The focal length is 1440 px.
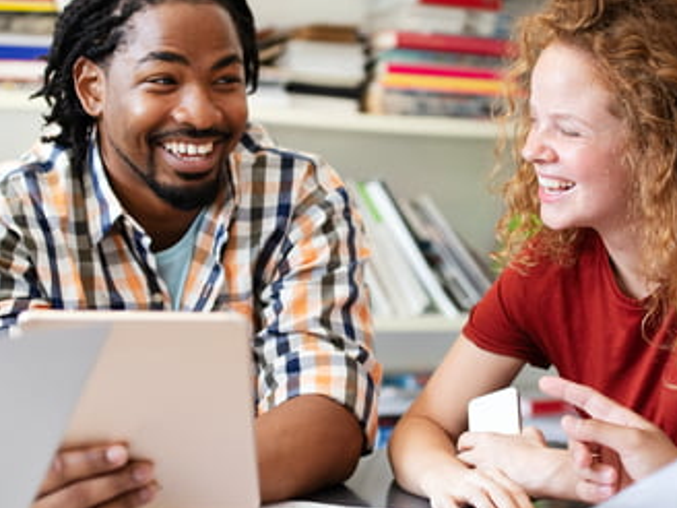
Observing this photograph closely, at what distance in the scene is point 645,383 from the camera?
5.66ft

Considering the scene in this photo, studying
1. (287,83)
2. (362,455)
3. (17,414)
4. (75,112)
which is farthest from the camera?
(287,83)

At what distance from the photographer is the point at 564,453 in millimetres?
1383

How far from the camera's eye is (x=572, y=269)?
182 cm

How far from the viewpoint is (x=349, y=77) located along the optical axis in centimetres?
310

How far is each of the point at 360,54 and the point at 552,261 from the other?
1.38 meters

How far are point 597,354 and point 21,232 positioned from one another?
2.40 feet

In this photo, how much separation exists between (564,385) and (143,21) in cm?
89

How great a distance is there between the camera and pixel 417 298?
3069 mm

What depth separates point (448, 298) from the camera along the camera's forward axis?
10.2 feet

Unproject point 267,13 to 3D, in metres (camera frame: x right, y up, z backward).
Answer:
(-0.16, 0.54, -3.23)

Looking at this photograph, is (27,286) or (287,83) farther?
(287,83)

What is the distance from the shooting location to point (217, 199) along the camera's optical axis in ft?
6.30

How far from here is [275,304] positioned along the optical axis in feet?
6.02

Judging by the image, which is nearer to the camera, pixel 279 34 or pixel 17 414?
pixel 17 414

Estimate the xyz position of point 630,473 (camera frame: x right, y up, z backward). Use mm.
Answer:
(276, -208, -1346)

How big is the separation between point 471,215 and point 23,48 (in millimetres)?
1152

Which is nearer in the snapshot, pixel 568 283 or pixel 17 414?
pixel 17 414

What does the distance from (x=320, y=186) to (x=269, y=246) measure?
0.12m

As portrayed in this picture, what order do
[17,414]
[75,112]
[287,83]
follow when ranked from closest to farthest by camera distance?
1. [17,414]
2. [75,112]
3. [287,83]

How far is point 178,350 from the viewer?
44.7 inches

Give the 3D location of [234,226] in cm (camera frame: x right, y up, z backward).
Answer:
(-14, 4, -188)

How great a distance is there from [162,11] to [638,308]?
0.74 metres
